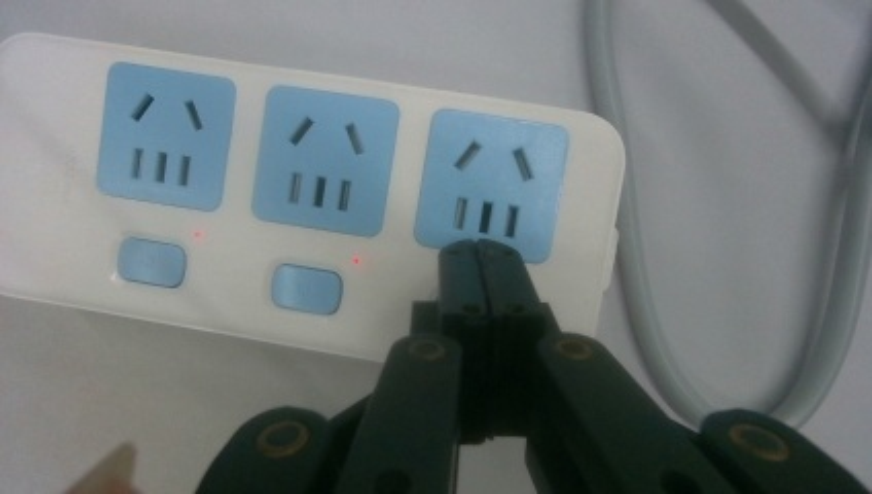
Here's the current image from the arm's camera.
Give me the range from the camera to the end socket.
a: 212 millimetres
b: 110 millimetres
b
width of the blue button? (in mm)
12 millimetres
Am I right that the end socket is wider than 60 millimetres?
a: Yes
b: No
b
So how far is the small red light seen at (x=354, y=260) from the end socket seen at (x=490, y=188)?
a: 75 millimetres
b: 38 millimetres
b
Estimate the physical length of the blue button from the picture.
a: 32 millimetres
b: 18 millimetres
b
